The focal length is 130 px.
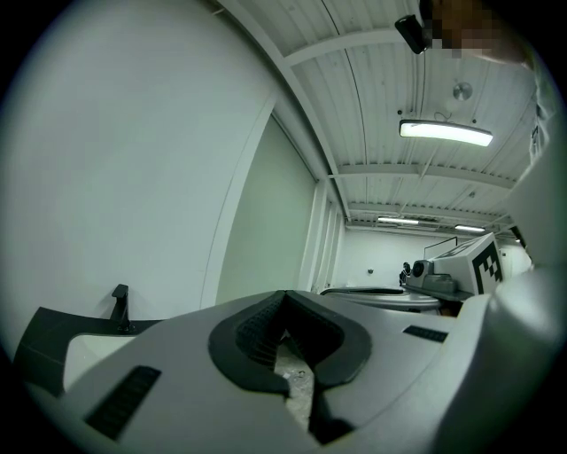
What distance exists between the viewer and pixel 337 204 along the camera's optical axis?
322.0 centimetres

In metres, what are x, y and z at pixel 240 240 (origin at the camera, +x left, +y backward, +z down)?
(0.335, -1.002, 0.106)

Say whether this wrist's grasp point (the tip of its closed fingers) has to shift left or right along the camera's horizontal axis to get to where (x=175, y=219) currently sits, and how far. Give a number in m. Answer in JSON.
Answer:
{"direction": "left", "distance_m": 0.481}

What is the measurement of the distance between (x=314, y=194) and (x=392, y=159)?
148.5 cm

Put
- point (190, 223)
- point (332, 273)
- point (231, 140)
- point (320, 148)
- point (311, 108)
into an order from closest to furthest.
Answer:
point (190, 223)
point (231, 140)
point (311, 108)
point (320, 148)
point (332, 273)

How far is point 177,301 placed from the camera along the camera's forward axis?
0.49 metres

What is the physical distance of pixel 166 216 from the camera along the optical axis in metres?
0.46

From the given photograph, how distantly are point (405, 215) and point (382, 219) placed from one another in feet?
2.41

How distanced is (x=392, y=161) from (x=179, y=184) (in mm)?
2771

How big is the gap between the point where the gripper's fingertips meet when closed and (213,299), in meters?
0.77

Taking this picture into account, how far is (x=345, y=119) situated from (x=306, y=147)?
24.96 inches

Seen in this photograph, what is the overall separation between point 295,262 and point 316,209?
3.196 feet

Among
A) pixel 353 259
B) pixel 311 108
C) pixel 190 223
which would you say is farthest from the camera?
pixel 353 259

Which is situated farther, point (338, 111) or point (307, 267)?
point (307, 267)

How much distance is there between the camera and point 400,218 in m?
3.18

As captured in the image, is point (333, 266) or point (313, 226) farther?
point (333, 266)

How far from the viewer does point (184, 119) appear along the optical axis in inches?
17.20

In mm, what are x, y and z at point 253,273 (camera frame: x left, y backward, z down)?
(273, -1160, 422)

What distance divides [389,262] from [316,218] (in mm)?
3951

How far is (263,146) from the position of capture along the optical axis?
1126mm

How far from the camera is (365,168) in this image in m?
2.04

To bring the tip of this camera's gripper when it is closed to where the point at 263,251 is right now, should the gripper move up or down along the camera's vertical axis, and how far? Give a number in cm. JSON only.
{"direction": "down", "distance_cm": 18.0}

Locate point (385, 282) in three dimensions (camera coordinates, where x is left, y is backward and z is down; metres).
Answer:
(-3.624, -3.884, 1.973)

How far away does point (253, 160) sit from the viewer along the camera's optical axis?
3.409 ft

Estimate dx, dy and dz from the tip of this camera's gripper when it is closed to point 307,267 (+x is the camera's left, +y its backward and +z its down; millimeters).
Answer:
(-374, -1953, 590)

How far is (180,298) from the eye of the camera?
0.50 m

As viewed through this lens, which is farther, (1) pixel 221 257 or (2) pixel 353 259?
(2) pixel 353 259
